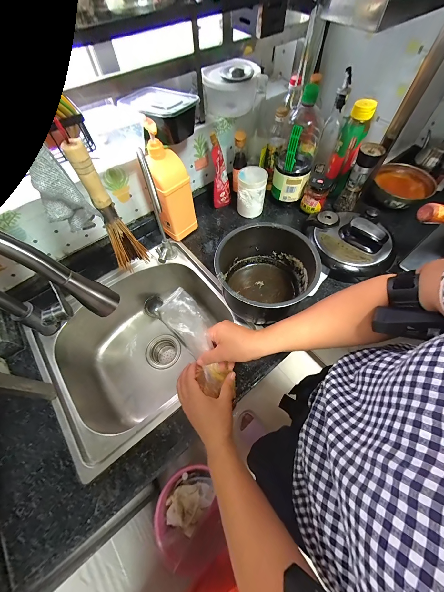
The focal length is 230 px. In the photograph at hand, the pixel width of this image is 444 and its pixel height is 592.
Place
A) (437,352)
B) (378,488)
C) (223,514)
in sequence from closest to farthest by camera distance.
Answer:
(378,488), (437,352), (223,514)

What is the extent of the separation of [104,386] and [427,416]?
0.72m

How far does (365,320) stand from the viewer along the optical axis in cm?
31.0

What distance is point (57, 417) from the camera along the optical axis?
1.509ft

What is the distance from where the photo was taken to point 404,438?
0.588ft

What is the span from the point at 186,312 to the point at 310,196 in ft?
1.83

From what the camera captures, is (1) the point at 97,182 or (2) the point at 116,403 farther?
(2) the point at 116,403

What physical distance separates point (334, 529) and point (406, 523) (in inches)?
4.46

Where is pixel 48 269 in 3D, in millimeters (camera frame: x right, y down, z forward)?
(-236, -37, 310)

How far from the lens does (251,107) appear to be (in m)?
0.63

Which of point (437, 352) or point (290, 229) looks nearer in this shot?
point (437, 352)

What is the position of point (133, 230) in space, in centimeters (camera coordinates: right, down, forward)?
(-26.1, -19.3, 67.1)

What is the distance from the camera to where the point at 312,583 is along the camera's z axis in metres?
0.21

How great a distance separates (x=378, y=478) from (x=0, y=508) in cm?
59.7

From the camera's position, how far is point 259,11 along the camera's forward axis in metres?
0.34

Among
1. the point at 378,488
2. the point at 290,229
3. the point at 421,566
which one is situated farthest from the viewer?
the point at 290,229

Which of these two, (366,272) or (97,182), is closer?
(97,182)

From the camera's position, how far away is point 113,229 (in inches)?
16.40

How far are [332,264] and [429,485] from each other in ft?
1.68

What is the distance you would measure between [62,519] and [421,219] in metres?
0.84

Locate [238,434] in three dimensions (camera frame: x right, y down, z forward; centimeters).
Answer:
(7.7, 65.6, 107.7)

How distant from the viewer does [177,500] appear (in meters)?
0.81

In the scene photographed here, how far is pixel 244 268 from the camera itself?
62.0 centimetres
